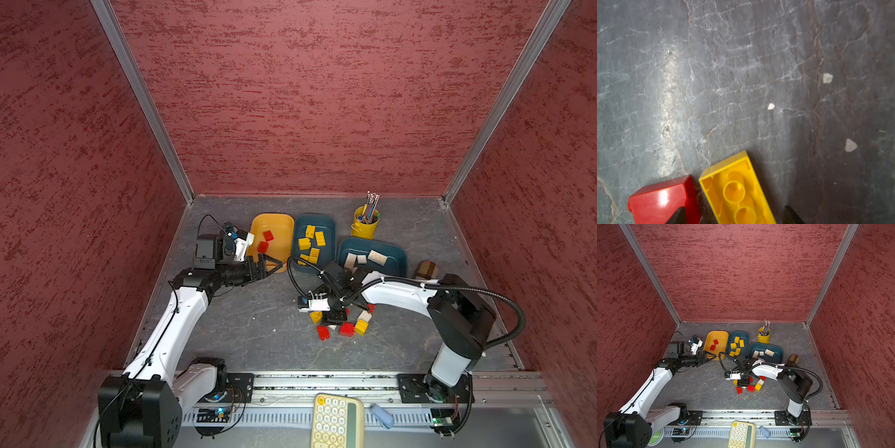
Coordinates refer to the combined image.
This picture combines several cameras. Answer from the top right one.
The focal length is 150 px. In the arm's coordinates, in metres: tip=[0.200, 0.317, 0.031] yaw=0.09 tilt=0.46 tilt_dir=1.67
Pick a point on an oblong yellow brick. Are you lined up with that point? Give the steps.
Oblong yellow brick: at (738, 202)
Where the gripper would land: (729, 216)
Gap right in the image ~ 0.006 m
Gap up in the image ~ 0.010 m
Image right, in the arm's axes = (cos(yaw), sin(yaw)) = (cos(0.09), sin(0.09)) = (0.996, 0.090)
Image up, in the arm's axes = (-sin(yaw), cos(yaw)) = (-0.090, 0.996)
Move = gap right * image right + gap up * image up = 0.006 * (0.996, 0.090) + 0.010 * (-0.090, 0.996) = (0.005, 0.011) m
Target = tip + move = (0.200, 0.317) + (0.005, 0.011) = (0.205, 0.328) m
Length of the move = sqrt(0.005**2 + 0.011**2) = 0.012 m
Lined up (within 0.02 m)? 0.012 < 0.02, so yes
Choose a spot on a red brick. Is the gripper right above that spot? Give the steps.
Red brick: at (658, 209)
Where the gripper would land: (729, 216)
Gap right in the image ~ -0.047 m
Gap up in the image ~ 0.001 m
Image right, in the arm's axes = (cos(yaw), sin(yaw)) = (cos(0.09), sin(0.09)) = (0.996, 0.090)
Image up, in the arm's axes = (-sin(yaw), cos(yaw)) = (-0.090, 0.996)
Move = gap right * image right + gap up * image up = -0.047 * (0.996, 0.090) + 0.001 * (-0.090, 0.996) = (-0.047, -0.003) m
Target = tip + move = (0.200, 0.317) + (-0.047, -0.003) = (0.153, 0.314) m
Length of the move = sqrt((-0.047)**2 + (-0.003)**2) = 0.047 m
Lined up (within 0.02 m)? 0.047 >= 0.02, so no
